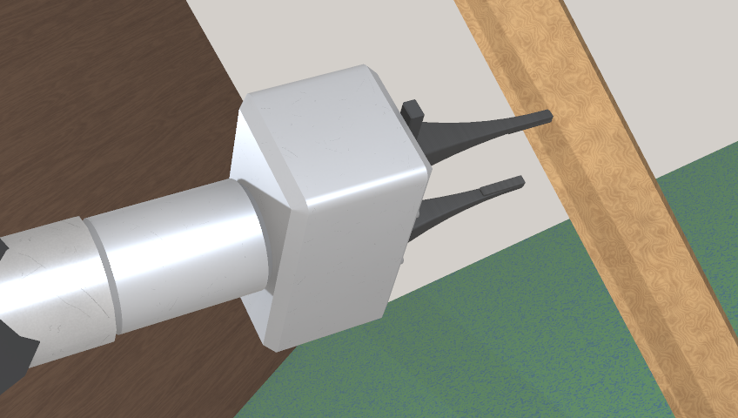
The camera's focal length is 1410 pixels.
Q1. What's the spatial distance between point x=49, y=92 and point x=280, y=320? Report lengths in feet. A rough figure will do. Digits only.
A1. 13

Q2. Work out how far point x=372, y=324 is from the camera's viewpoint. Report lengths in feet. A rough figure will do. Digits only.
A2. 16

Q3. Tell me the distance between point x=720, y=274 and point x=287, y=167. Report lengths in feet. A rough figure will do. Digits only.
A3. 10

